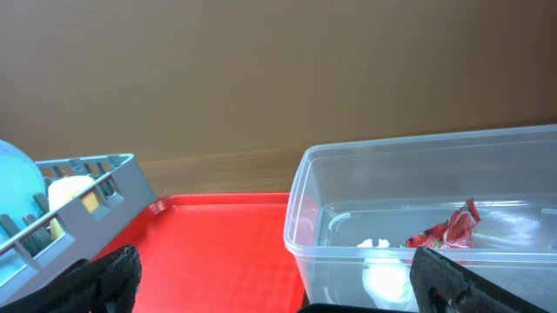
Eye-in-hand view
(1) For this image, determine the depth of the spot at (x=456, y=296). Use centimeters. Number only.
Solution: 7.2
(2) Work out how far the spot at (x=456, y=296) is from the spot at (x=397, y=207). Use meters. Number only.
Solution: 0.321
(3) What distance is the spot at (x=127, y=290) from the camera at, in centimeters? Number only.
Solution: 8.7
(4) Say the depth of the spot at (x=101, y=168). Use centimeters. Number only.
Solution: 51.5
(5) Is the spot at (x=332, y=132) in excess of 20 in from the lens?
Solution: Yes.
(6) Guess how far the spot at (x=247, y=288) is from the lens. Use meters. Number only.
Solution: 0.306
